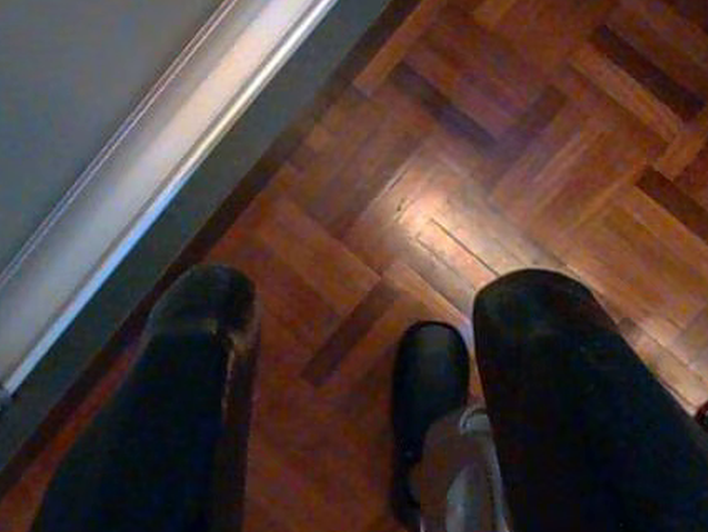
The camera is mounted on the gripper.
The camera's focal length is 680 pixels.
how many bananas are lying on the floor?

none

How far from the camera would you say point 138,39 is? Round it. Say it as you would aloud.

forty-two centimetres

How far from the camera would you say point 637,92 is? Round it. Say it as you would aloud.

sixty-four centimetres

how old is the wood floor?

can't tell from the photo

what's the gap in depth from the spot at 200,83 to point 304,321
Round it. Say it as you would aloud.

fourteen centimetres

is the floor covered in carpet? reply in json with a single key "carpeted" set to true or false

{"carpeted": false}

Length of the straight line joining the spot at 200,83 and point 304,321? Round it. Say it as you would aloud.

twenty-four centimetres

